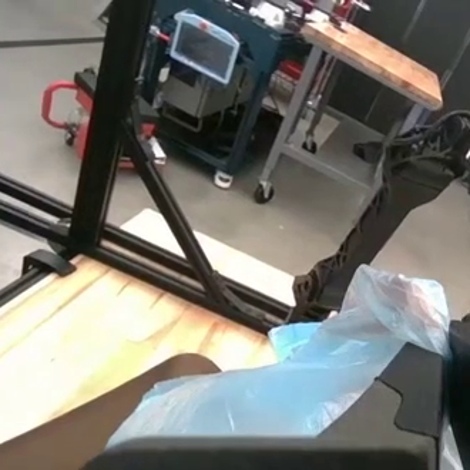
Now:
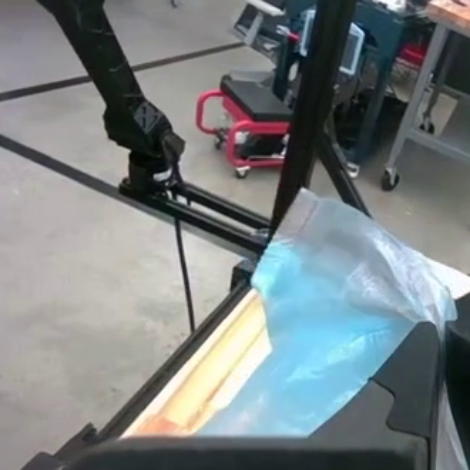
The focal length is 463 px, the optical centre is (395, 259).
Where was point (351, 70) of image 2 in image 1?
[225, 79]
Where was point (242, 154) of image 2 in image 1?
hidden
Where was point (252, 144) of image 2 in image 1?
hidden
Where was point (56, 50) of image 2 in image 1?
out of view
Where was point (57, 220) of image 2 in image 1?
out of view
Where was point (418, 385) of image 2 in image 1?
on the gripper
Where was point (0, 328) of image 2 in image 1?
out of view
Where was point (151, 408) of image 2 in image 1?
out of view
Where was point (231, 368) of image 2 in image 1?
out of view
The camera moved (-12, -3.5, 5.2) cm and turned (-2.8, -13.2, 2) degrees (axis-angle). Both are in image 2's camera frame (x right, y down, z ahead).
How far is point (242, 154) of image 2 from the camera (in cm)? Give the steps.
In image 1: hidden, so can't triangulate
Estimated depth ≈ 233.1 cm
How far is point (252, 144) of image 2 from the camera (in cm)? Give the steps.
In image 1: hidden, so can't triangulate
Estimated depth ≈ 230.9 cm
